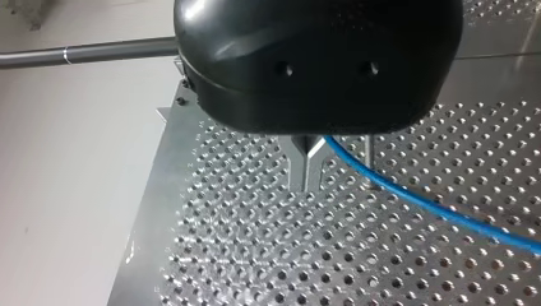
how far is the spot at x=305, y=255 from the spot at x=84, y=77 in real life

170.7 cm

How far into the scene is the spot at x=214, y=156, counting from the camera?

44.9 cm

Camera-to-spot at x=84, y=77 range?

174.9 cm

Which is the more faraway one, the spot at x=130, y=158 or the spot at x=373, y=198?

the spot at x=130, y=158

